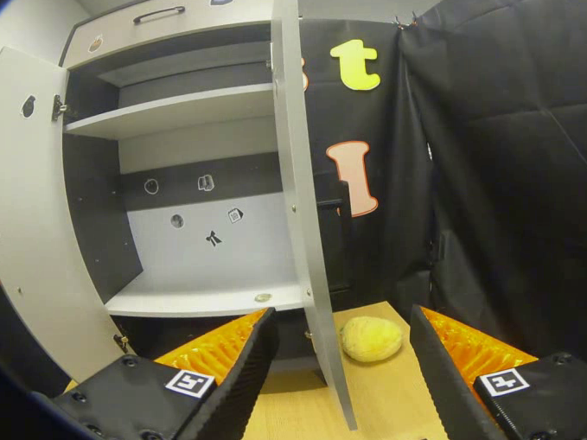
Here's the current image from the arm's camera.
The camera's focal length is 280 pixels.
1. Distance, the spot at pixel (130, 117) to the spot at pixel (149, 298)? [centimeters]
46.0 cm
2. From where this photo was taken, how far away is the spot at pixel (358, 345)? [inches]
26.6 in
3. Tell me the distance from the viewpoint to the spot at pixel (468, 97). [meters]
0.649 m
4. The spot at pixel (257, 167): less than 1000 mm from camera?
yes
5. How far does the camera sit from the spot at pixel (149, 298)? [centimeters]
59.3 cm
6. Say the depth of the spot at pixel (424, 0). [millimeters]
805 mm
